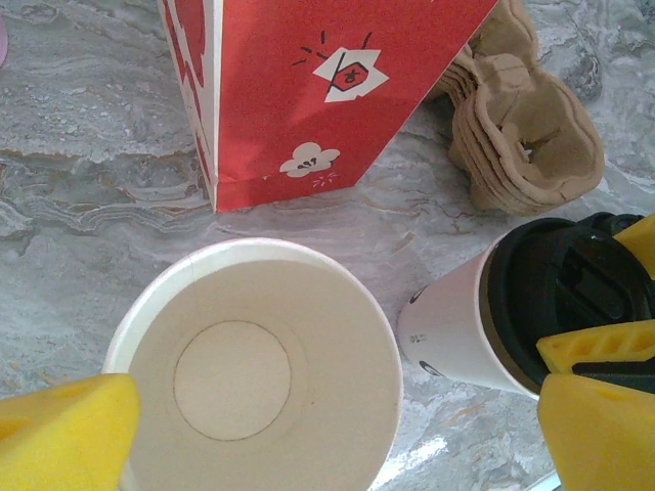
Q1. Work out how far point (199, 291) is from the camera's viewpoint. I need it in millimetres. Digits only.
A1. 143

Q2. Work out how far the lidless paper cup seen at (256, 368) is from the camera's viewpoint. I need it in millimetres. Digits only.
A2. 217

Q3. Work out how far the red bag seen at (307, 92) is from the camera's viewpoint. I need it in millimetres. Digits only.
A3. 177

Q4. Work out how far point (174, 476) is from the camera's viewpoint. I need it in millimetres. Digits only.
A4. 125

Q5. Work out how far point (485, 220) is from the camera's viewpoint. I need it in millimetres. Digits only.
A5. 343

